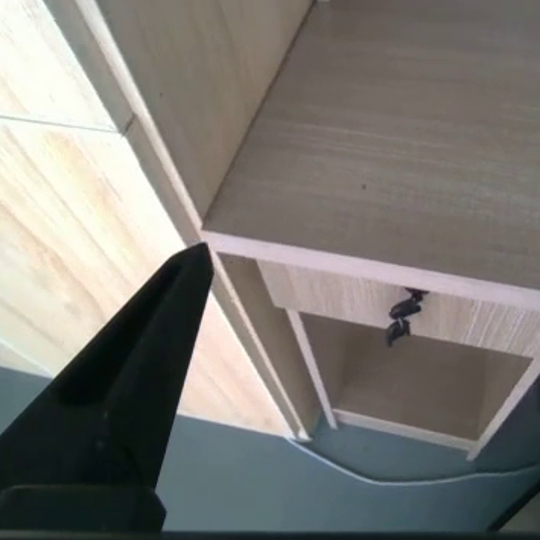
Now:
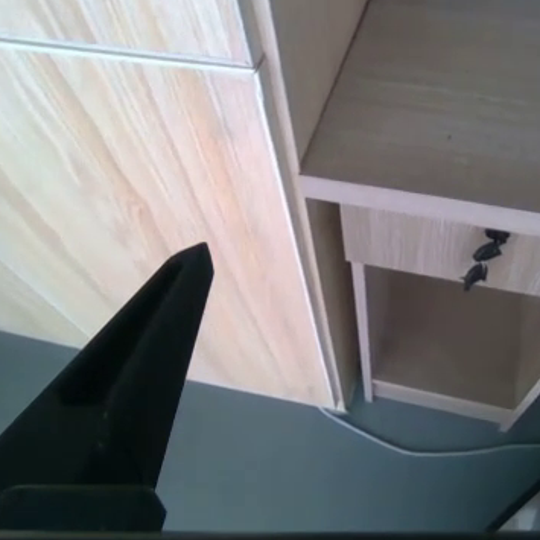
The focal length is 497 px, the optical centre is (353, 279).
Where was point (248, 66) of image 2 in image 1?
[113, 130]
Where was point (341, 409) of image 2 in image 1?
[305, 438]
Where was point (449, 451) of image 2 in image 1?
[415, 481]
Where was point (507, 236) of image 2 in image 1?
[424, 294]
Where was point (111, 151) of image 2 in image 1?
[5, 204]
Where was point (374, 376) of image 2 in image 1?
[336, 406]
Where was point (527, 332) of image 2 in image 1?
[491, 362]
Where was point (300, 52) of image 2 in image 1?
[188, 106]
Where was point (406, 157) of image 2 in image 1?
[317, 210]
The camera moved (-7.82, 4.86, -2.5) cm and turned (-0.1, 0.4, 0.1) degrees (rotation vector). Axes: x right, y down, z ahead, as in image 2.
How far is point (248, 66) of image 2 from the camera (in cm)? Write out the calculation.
Match in image 1: (113, 130)
Lens distortion: small
With the camera's turn undone = (113, 130) rotated by (0.1, -0.4, -0.1) degrees = (108, 129)
Shift in x = 108 - 248 = -140 px
Pixels from centre = 108 - 353 = -245 px
Depth = (focal length * move right - pixels from centre * move ahead) / shift = (497 * (-7.82) - (-245) * (-2.5)) / (-140) = (-3886.54 - 612.5) / (-140) = -4499.04 / (-140) = 32.1 cm
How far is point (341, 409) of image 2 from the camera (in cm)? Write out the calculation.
Match in image 1: (305, 438)
Lens distortion: small
With the camera's turn undone = (305, 438) rotated by (0.1, -0.4, -0.1) degrees = (302, 437)
Shift in x = 302 - 341 = -39 px
Pixels from centre = 302 - 353 = -51 px
Depth = (focal length * move right - pixels from centre * move ahead) / shift = (497 * (-7.82) - (-51) * (-2.5)) / (-39) = (-3886.54 - 127.5) / (-39) = -4014.04 / (-39) = 102.9 cm
